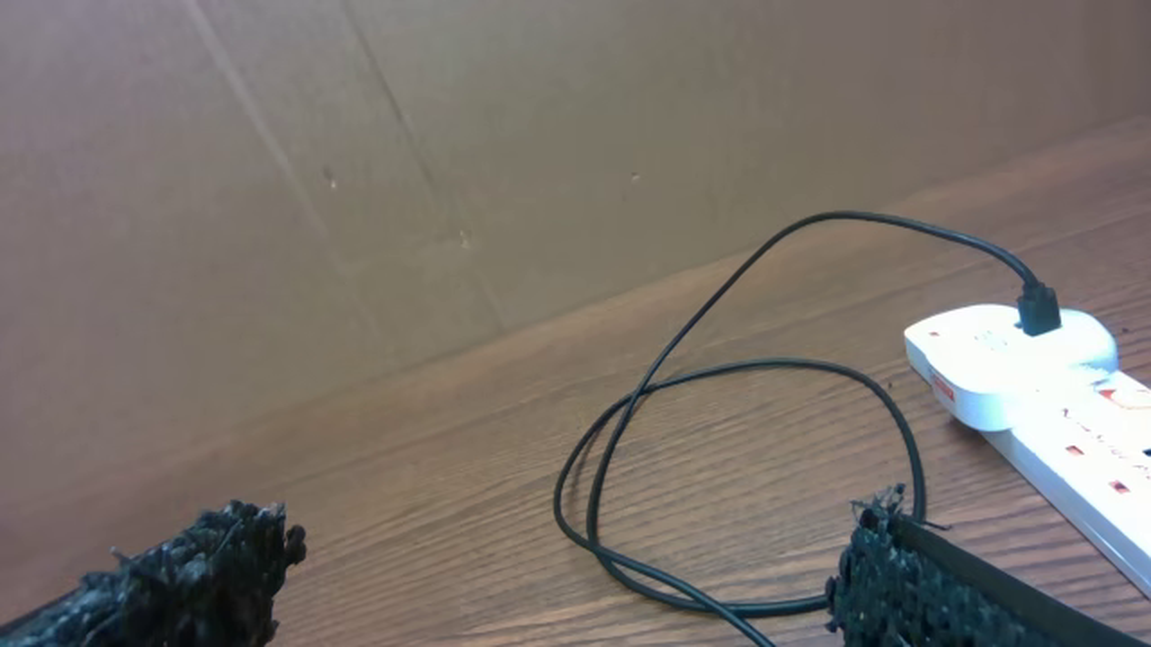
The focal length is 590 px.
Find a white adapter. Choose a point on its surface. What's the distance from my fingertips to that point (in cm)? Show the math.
Where the fingertips would meet: at (569, 535), depth ≈ 9.5 cm
White adapter: at (1036, 389), depth ≈ 25.6 cm
Ahead = object depth − fingertip depth = 25.6 − 9.5 = 16.1 cm
Right of the fingertips ≈ 20.7 cm
Down from the fingertips ≈ -0.5 cm
Total distance = √(ahead² + right² + down²) = √(16.1² + 20.7² + (-0.5)²) = 26.2 cm
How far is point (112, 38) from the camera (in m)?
0.552
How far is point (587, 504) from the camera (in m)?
0.368
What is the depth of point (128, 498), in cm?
68.1
